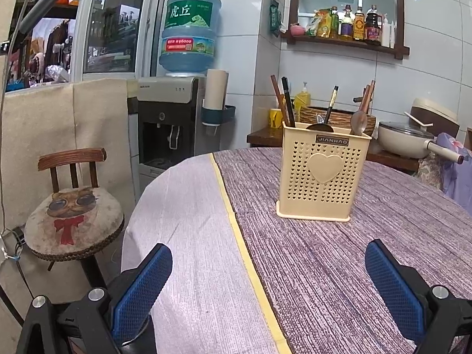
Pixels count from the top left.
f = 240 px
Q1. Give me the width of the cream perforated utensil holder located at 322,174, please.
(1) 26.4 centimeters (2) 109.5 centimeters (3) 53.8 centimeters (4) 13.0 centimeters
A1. (4) 13.0 centimeters

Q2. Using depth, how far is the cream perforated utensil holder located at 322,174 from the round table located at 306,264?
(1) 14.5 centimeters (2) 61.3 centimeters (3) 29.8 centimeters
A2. (1) 14.5 centimeters

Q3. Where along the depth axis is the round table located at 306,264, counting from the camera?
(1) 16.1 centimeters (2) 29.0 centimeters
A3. (2) 29.0 centimeters

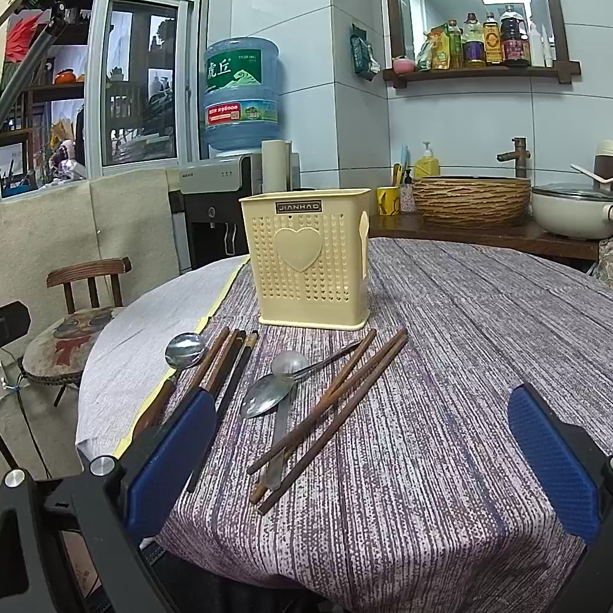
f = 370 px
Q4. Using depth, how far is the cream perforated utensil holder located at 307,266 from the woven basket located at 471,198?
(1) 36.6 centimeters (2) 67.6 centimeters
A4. (2) 67.6 centimeters

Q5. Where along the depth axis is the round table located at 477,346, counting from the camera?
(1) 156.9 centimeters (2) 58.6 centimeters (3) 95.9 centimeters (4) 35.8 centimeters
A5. (4) 35.8 centimeters

